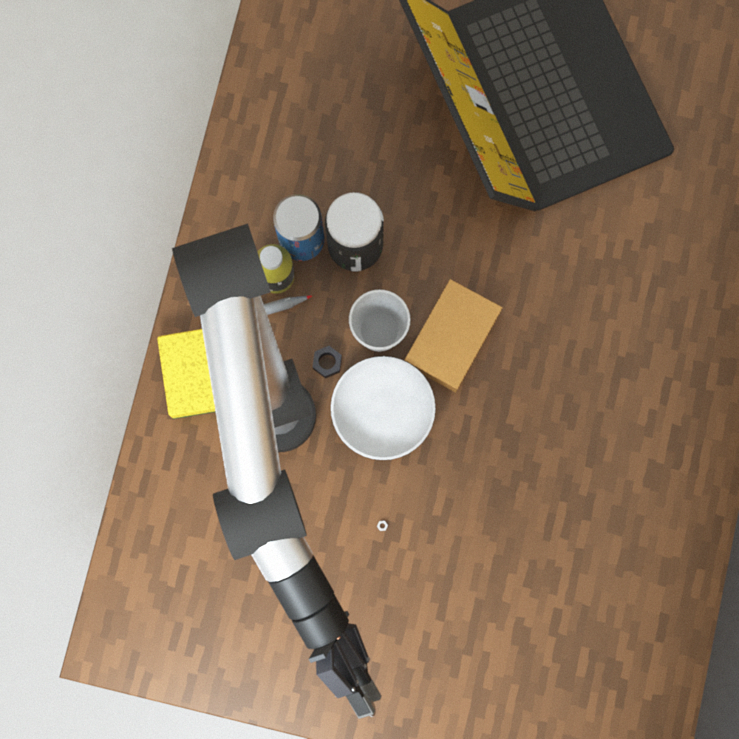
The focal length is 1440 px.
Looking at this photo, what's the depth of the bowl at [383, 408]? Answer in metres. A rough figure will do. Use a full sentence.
In this image, the depth of the bowl at [383, 408] is roughly 2.0 metres.
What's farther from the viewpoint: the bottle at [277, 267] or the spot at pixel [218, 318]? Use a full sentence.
Comparing the bottle at [277, 267] with the spot at pixel [218, 318], the object at greater depth is the bottle at [277, 267].
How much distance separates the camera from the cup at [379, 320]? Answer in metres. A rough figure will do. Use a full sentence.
Seen from the camera, the cup at [379, 320] lies at a depth of 2.1 metres.
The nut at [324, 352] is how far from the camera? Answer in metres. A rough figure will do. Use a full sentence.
Looking through the camera, the nut at [324, 352] is about 2.0 metres away.
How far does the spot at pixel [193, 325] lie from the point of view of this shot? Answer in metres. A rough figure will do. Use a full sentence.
The spot at pixel [193, 325] has a depth from the camera of 2.1 metres.
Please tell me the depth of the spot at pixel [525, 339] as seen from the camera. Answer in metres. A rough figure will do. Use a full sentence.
Seen from the camera, the spot at pixel [525, 339] lies at a depth of 2.1 metres.
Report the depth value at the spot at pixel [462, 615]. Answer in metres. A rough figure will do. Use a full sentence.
The spot at pixel [462, 615] is at a depth of 2.0 metres.
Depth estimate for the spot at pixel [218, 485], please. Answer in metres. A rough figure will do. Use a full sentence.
The spot at pixel [218, 485] has a depth from the camera of 2.0 metres.
